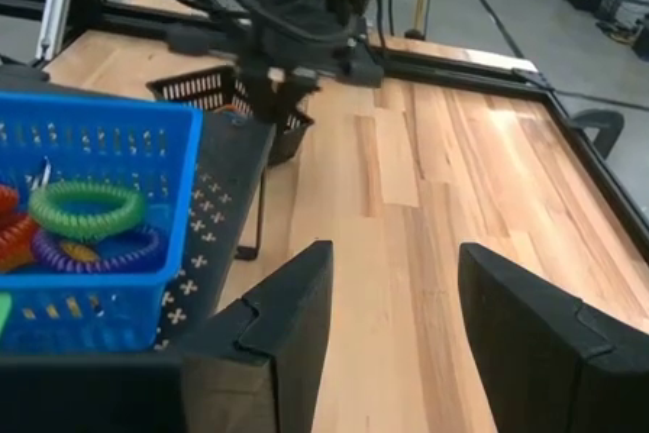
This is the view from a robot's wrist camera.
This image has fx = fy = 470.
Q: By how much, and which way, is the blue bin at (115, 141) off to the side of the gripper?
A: left: 13.3 centimetres
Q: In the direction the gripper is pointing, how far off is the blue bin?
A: about 13.0 centimetres
